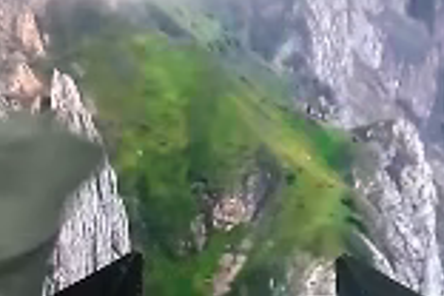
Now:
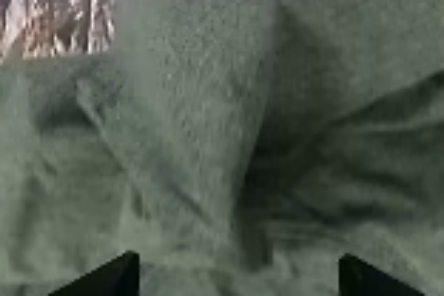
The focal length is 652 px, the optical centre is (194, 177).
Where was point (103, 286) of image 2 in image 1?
on the gripper
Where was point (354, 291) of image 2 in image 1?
on the gripper
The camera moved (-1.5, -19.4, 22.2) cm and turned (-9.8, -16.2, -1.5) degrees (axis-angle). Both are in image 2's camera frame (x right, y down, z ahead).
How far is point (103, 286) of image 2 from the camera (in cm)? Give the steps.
Match in image 1: it moves with the camera, so can't triangulate
Depth ≈ 14.3 cm
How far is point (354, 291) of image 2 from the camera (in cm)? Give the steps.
Match in image 1: it moves with the camera, so can't triangulate
Depth ≈ 15.7 cm
